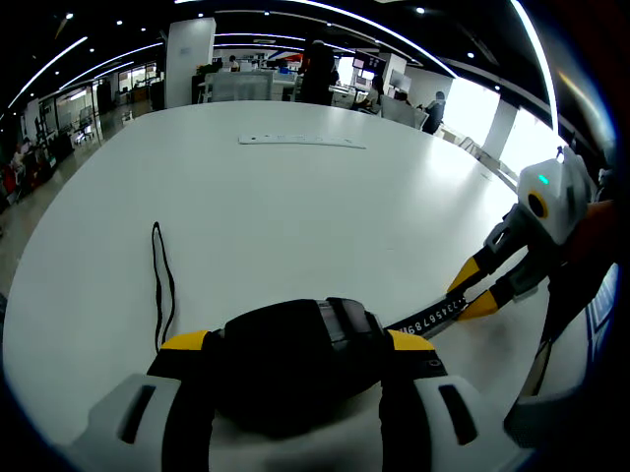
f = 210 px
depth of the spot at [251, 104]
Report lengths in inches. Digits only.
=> 27.2
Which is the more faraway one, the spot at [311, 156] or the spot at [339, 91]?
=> spot at [339, 91]
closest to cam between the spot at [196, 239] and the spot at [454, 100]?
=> spot at [196, 239]
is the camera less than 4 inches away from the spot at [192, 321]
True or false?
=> false
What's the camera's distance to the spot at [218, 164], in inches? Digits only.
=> 11.5
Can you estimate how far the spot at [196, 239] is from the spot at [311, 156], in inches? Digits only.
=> 10.3
